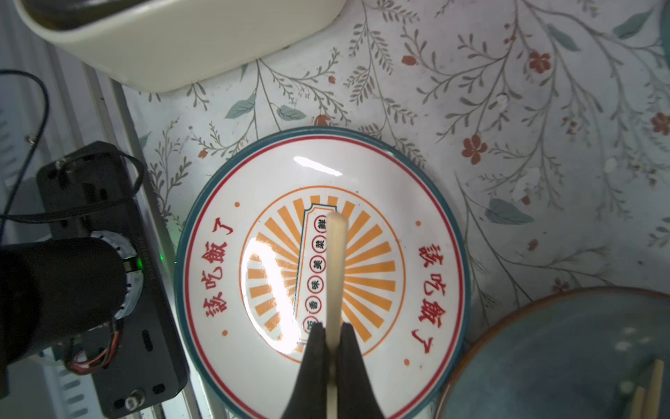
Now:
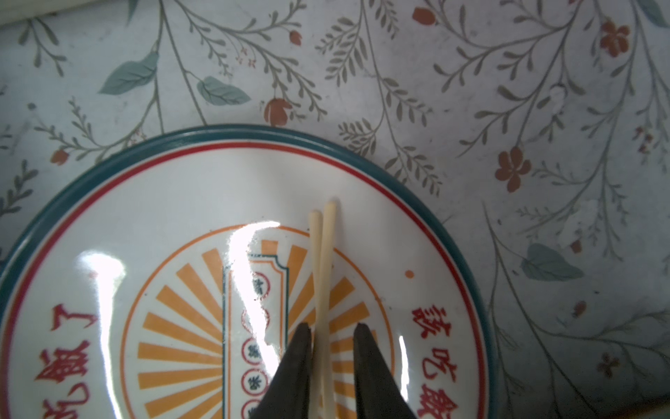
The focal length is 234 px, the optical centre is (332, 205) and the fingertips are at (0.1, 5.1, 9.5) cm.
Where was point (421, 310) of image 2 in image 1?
[424, 248]
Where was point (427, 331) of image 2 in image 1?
[428, 262]
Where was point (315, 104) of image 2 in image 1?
[343, 116]
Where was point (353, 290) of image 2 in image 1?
[381, 233]
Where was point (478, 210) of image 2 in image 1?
[452, 177]
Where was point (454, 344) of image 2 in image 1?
[445, 270]
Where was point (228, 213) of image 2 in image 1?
[305, 178]
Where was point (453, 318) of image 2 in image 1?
[444, 253]
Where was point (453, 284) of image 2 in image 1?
[445, 229]
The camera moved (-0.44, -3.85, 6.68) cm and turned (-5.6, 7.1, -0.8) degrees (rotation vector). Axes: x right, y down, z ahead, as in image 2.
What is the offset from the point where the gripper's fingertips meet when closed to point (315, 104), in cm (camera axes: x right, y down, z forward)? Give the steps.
Same point in image 1: (343, 116)
Lens distortion: small, but non-square pixels can throw off triangulation
Estimated depth: about 11.0 cm
Right of the camera: about -0.8 cm
Down from the camera: about -4.4 cm
From the fingertips = (right, down, depth) - fingertips = (-0.8, -4.4, 11.0) - (0.1, 5.1, 9.5) = (-0.9, -9.5, 1.5) cm
Would the fingertips close on that exact spot? no
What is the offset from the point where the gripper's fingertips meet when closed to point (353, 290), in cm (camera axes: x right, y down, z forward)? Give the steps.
Same point in image 1: (381, 233)
Lens distortion: small
With the camera's turn undone = (381, 233) rotated by (5.6, -7.1, 0.8) degrees = (351, 210)
Shift in y = 210 - 290 = -80 px
Pixels from centre = 210 - 205 = 5 px
Depth = (focal length * move down - pixels from centre * move ahead) / shift = (234 * (-3.85) - 5 * 6.68) / (-80) = (-900.9 - 33.4) / (-80) = -934.3 / (-80) = 11.7 cm
Right of the camera: about 1.1 cm
Down from the camera: about 4.0 cm
From the fingertips = (right, down, depth) - fingertips = (1.1, 4.0, 11.7) - (0.1, 5.1, 9.5) = (1.0, -1.1, 2.2) cm
Would the fingertips close on that exact spot? no
